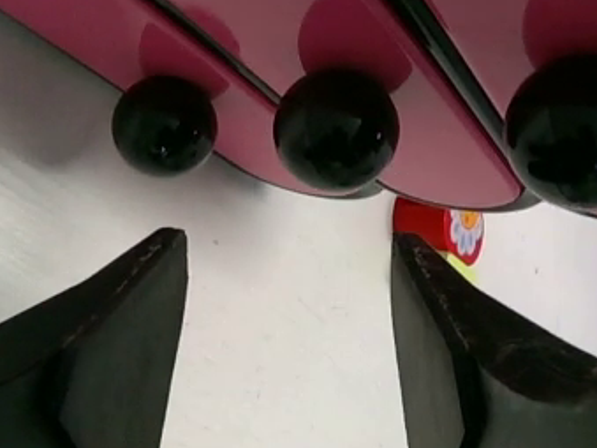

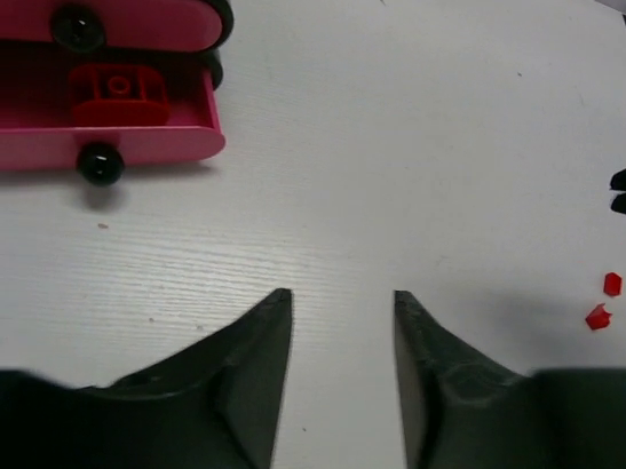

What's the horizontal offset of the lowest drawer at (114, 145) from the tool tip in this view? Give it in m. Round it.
0.17 left
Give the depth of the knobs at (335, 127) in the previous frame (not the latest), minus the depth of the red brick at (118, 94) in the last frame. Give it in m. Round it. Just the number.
-0.15
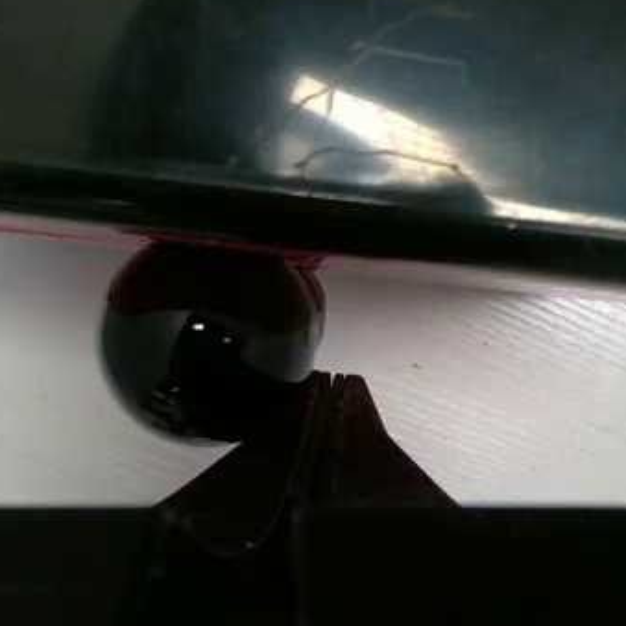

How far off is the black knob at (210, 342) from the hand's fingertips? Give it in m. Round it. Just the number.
0.04
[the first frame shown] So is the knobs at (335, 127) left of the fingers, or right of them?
right
